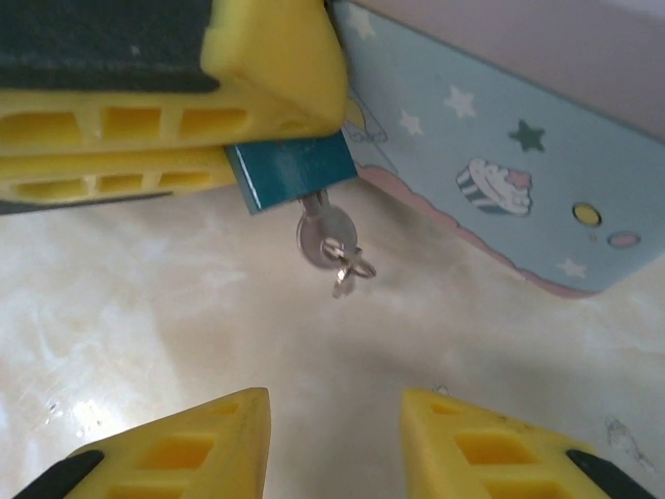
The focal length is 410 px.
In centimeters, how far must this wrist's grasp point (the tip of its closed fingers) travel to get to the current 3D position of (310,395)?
3.5

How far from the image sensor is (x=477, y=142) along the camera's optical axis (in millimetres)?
78

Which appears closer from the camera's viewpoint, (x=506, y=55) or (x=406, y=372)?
(x=506, y=55)

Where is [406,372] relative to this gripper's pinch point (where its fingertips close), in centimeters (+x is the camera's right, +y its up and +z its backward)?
(2.2, -0.2, -3.4)

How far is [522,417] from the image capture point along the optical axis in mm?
121

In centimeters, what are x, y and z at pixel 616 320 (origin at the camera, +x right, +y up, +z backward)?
(8.9, -2.1, -12.7)

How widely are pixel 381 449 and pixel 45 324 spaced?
119mm

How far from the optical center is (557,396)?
12.2 cm

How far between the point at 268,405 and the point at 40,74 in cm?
7.8

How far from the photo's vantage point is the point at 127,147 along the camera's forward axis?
0.200ft

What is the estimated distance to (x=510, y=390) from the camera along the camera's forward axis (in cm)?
12.4

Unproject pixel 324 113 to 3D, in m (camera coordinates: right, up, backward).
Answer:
(-0.001, 0.026, -0.075)

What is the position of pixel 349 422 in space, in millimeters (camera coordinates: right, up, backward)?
(5, -51, -124)

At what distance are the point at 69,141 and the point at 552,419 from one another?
0.14m

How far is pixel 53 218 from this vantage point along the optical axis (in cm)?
14.9

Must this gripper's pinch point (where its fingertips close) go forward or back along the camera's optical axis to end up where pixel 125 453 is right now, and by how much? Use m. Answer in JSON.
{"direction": "back", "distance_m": 0.029}

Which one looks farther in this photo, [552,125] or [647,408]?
[647,408]

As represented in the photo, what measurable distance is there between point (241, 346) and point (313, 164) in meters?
0.07

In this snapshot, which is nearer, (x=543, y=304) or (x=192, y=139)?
(x=192, y=139)

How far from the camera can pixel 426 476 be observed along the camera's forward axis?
7.0 centimetres

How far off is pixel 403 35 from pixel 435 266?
8.1cm

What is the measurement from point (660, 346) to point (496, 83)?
0.360 ft

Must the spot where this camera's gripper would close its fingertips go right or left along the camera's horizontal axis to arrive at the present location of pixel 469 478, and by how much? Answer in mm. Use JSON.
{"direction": "right", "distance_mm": 19}

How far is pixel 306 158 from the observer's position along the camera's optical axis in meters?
0.08

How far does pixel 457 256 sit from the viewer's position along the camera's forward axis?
0.14m
